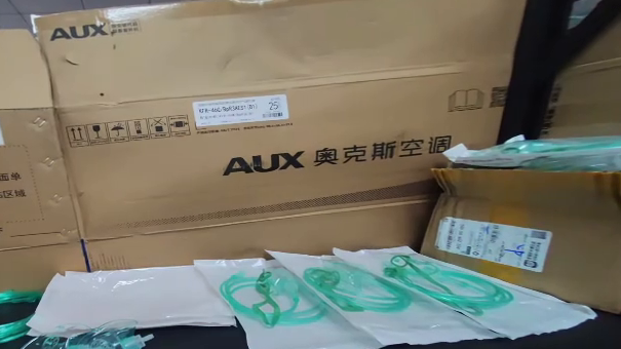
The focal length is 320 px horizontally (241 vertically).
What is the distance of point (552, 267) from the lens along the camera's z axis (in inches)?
22.35

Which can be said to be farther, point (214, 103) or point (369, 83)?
point (369, 83)

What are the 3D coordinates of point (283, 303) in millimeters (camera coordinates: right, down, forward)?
(-27, 224, 428)

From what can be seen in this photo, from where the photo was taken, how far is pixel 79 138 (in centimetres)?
40.2

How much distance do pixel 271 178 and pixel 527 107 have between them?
43.9 cm

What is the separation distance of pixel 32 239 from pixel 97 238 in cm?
10.2

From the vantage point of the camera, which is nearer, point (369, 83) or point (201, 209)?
point (201, 209)

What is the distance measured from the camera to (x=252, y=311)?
0.39m

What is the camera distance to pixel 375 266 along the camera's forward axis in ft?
1.92

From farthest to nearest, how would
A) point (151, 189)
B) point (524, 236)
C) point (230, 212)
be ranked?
1. point (524, 236)
2. point (230, 212)
3. point (151, 189)

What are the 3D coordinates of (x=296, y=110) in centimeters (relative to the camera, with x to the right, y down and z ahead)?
(-2.5, -12.6, 54.8)

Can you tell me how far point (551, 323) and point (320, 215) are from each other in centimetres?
29.5

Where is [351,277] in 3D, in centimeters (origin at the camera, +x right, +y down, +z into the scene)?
(6.1, 20.3, 53.0)

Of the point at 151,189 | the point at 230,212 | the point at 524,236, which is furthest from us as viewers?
the point at 524,236

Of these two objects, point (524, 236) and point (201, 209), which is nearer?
point (201, 209)

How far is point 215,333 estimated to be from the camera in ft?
1.16

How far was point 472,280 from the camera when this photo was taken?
58.4 centimetres

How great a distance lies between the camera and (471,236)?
0.62 m

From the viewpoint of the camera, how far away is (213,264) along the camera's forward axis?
0.50 meters

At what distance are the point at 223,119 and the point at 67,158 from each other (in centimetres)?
24.5

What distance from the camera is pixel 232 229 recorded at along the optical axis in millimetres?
515

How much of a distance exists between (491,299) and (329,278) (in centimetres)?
19.1

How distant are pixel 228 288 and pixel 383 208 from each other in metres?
0.34
